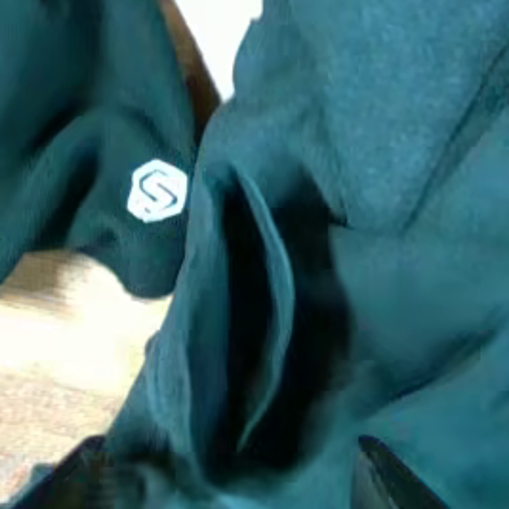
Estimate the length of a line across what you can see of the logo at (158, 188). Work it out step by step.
Physical span: about 1.7 cm
Edges: (153, 221), (163, 163)
Span in pixels = sqrt((163 - 153)^2 + (221 - 163)^2) = 59 px
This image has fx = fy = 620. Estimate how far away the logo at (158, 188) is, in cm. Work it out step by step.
Depth = focal length * physical span / span in pixels = 620 * 1.7 / 59 = 17.9 cm
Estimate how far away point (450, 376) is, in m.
0.15
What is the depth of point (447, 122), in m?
0.14
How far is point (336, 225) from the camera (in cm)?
15.7
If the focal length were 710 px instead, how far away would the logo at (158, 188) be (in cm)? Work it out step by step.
Depth = focal length * physical span / span in pixels = 710 * 1.7 / 59 = 20.5 cm
